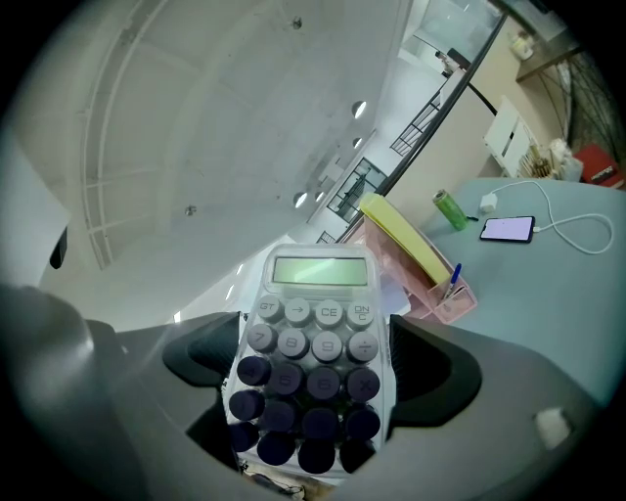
pink tray in frame ... Y.
calculator visible ... Y.
